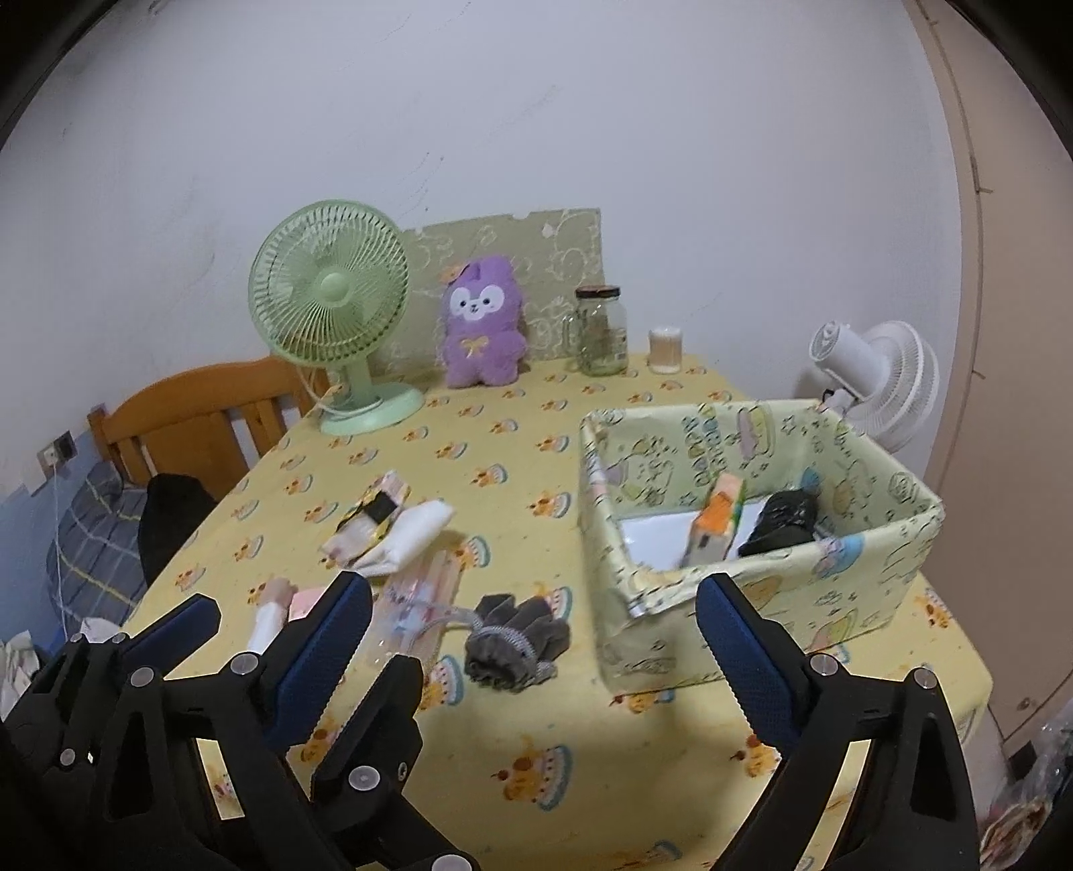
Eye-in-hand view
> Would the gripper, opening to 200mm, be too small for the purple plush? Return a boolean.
False
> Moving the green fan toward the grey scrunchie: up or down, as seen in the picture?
down
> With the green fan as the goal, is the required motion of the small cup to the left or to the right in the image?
left
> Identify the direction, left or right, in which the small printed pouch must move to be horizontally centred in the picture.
right
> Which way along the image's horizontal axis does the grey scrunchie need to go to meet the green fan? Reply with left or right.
left
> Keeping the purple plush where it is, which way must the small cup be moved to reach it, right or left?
left
